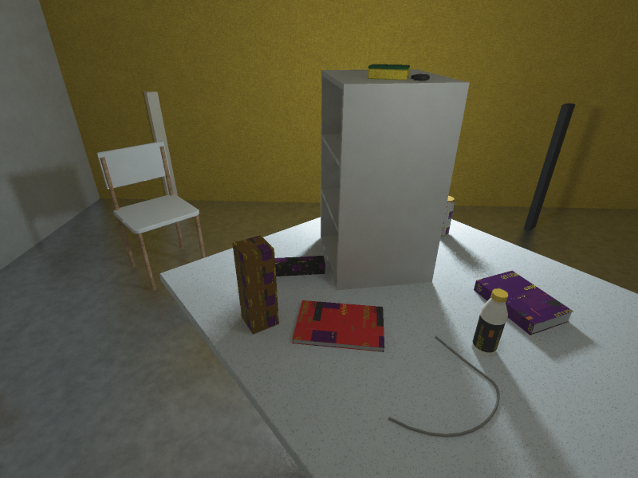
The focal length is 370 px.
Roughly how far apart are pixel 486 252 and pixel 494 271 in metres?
0.11

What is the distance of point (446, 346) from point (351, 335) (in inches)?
8.51

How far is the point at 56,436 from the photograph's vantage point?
1.60 metres

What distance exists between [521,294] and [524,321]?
3.83 inches

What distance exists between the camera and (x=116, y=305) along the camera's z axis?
2.36 meters

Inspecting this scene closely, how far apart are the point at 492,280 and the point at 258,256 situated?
2.120 ft

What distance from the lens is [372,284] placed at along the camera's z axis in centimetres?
103.8

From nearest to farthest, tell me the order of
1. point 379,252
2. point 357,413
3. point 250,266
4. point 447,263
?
point 357,413, point 250,266, point 379,252, point 447,263

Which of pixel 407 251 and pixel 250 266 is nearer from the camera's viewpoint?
pixel 250 266

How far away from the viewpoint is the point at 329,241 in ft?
4.06

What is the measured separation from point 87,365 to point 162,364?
387 mm

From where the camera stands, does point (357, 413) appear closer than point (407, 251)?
Yes

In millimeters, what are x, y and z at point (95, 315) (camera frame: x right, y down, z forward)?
(-1367, 465, 2280)

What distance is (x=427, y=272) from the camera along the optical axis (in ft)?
3.43

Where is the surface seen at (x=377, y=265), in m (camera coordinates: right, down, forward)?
(0.158, 0.072, 1.008)

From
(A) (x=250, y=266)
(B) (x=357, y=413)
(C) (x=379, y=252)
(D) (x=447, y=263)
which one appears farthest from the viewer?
(D) (x=447, y=263)

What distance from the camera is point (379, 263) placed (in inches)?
39.56

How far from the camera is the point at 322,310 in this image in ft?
3.07

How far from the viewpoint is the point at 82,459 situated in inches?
59.76

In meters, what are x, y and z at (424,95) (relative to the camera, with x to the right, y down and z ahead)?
(0.228, -0.310, 0.804)

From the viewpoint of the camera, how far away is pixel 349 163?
855mm

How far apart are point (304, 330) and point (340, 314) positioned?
0.339ft
